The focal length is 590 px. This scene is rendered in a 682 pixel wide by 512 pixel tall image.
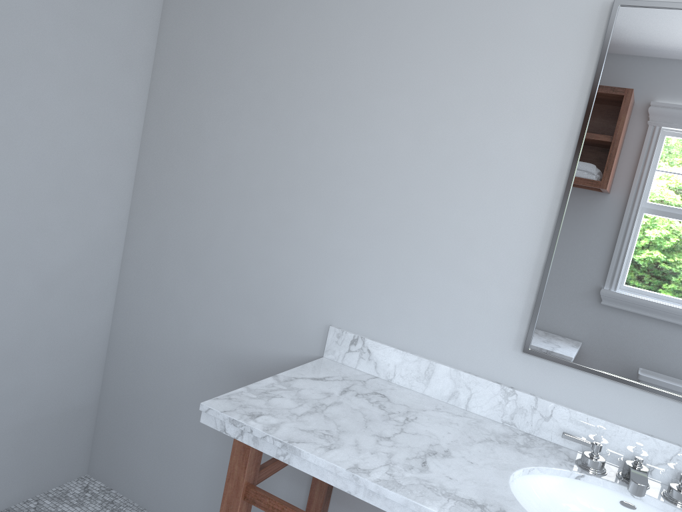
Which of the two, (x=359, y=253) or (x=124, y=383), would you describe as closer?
(x=359, y=253)

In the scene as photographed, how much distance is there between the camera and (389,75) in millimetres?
1869

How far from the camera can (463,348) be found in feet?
5.85

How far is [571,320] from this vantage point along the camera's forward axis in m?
1.62

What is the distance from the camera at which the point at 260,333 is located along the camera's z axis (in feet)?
6.96

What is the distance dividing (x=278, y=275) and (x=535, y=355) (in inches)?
35.3

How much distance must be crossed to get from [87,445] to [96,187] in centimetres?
111

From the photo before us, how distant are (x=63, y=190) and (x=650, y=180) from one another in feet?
6.17

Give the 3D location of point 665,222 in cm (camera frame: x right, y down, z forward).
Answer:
(83, -9, 151)

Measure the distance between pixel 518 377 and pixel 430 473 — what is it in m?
0.52

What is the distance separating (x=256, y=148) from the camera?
6.91ft

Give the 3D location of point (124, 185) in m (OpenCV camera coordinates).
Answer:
(-0.86, -0.28, 2.34)

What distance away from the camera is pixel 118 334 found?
8.02ft

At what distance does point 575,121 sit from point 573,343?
2.00 ft

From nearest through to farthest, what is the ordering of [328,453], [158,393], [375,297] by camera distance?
1. [328,453]
2. [375,297]
3. [158,393]

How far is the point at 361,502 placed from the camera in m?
1.95

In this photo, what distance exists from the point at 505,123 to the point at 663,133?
41cm

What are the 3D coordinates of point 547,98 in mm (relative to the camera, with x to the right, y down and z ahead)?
(578, -442, 1656)

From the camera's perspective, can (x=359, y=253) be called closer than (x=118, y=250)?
Yes

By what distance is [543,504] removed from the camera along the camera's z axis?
1462mm

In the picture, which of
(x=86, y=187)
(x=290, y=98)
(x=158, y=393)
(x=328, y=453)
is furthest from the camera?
(x=158, y=393)

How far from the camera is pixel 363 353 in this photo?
1913 millimetres

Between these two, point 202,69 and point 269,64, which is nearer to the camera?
point 269,64
